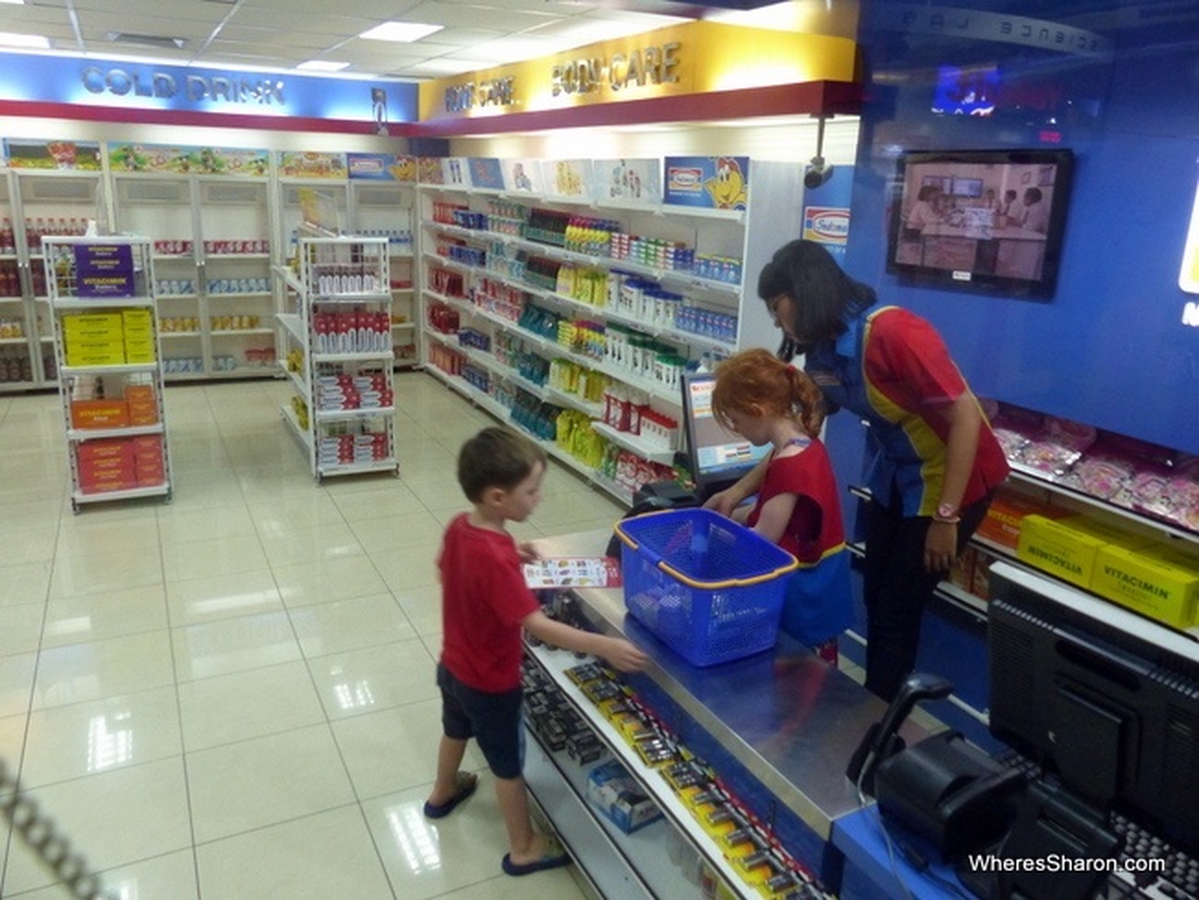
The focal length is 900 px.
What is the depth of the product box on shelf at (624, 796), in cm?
277.5
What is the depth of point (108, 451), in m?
6.121
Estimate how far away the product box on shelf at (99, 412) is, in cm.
601.2
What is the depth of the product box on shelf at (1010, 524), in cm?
352.3
